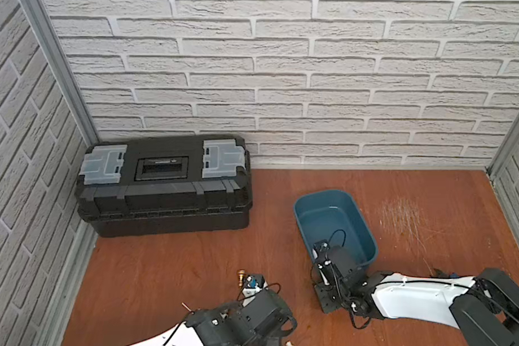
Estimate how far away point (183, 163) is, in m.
0.990
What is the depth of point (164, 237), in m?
1.067
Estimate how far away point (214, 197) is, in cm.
96.3
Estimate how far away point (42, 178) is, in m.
0.945
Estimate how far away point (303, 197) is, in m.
1.074
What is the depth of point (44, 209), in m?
0.954
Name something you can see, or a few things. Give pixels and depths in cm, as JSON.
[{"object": "black toolbox grey latches", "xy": [180, 184], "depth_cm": 95.4}]
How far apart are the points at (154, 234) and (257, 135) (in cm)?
40.2
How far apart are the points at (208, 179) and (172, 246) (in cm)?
21.3
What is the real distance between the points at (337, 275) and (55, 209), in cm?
70.8
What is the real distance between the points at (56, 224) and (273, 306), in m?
0.685
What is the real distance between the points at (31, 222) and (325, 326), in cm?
69.4
